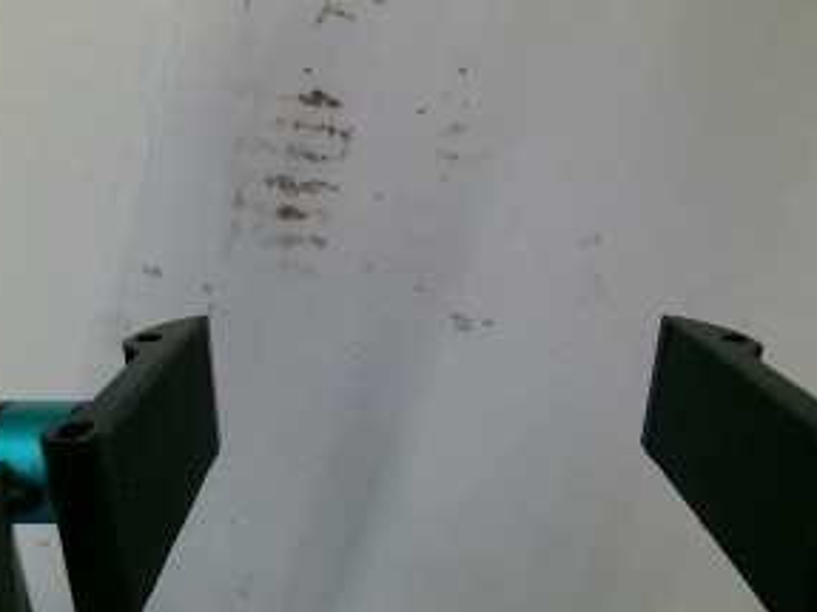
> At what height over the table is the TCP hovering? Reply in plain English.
The tips are 13.3 centimetres up.
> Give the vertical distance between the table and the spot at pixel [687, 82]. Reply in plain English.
It's 0.0 centimetres up.
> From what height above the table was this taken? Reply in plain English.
The camera is at 24.5 centimetres.
